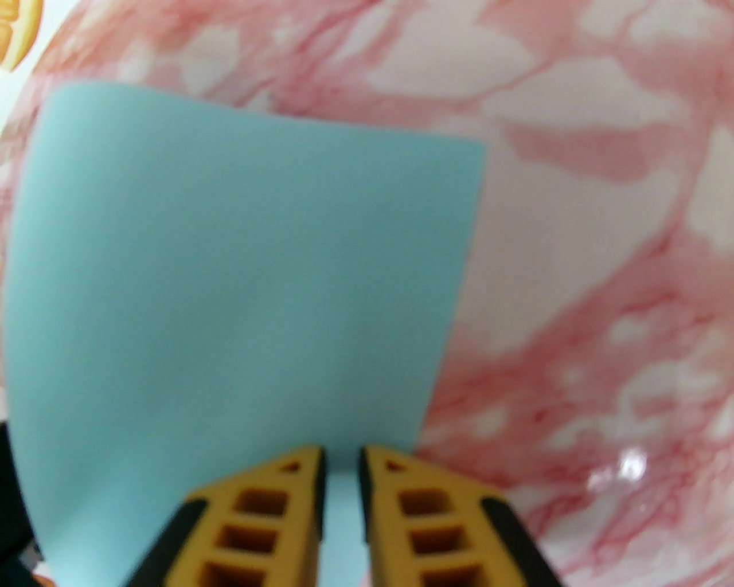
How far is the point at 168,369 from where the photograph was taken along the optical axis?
0.305 ft

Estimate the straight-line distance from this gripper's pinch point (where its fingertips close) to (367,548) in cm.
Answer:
2.9

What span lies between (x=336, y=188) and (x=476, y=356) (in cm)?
4.8

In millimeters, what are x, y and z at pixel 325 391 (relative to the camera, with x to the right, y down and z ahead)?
(-5, 25, 86)

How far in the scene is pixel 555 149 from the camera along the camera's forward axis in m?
0.067

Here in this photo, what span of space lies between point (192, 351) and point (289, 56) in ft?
0.277

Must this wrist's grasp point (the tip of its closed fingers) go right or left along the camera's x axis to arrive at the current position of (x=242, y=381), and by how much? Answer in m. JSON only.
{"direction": "left", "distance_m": 0.028}

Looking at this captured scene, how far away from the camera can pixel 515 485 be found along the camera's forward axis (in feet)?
0.250

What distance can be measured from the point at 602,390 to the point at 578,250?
0.031 meters

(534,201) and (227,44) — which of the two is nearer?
(534,201)

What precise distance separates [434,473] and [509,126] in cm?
7.6

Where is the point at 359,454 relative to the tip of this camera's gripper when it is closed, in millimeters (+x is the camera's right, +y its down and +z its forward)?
(1, -7, -4)

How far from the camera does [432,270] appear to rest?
0.081m

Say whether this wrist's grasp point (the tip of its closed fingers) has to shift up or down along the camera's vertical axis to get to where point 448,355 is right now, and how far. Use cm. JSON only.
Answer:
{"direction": "up", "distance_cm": 3.3}

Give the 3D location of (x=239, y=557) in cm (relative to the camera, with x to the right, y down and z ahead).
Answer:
(-1.7, 4.4, 4.7)

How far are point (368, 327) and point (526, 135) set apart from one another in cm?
5.4

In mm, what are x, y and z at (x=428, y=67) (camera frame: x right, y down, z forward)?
(19, -50, 77)

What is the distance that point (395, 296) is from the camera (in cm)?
8.3

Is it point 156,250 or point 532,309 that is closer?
point 532,309

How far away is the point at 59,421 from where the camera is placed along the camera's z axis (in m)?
0.102

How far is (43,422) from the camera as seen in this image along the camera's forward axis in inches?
3.99

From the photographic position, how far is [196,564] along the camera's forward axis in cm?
4.4

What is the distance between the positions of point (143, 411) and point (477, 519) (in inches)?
3.60

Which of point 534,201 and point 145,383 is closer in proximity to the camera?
point 534,201

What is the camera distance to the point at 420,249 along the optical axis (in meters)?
0.081
